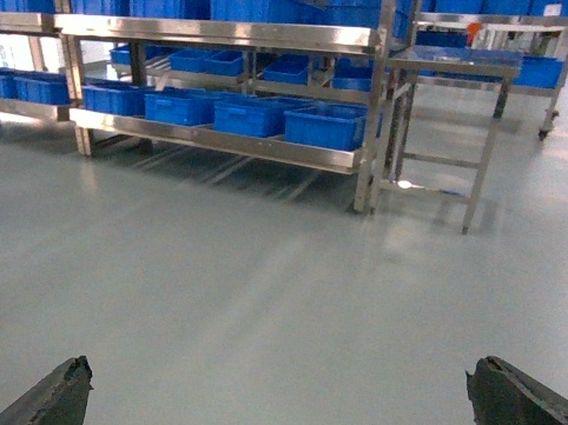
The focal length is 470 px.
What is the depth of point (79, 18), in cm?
268.3
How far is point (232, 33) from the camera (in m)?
2.238
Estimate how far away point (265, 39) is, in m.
2.170
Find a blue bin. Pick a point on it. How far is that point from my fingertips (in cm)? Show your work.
Where the fingertips would meet: pixel (275, 371), depth ≈ 10.1 cm
Blue bin: pixel (335, 127), depth ≈ 225.1 cm
Ahead = object depth − fingertip depth = 225.1 − 10.1 = 215.0 cm
Right of the fingertips ≈ 47.4 cm
Down from the fingertips ≈ -67.6 cm
Straight-line distance = √(ahead² + right² + down²) = √(215.0² + 47.4² + (-67.6)²) = 230.3 cm
